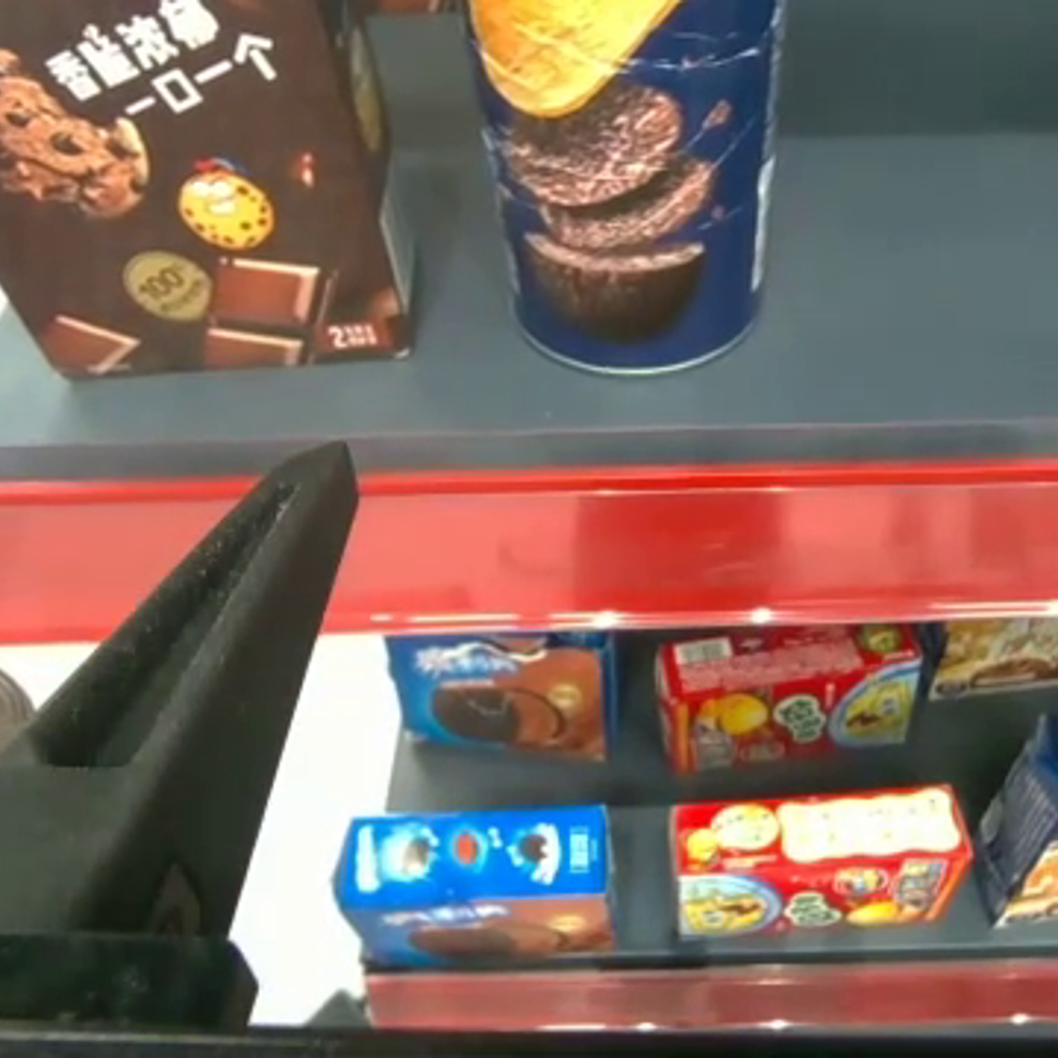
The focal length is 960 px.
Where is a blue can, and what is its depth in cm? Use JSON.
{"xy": [624, 83], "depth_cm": 15.6}
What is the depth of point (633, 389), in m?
0.20
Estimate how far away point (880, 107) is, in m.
0.28
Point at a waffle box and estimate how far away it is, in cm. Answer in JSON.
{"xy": [145, 136], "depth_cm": 16.3}
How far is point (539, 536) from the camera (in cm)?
19.5
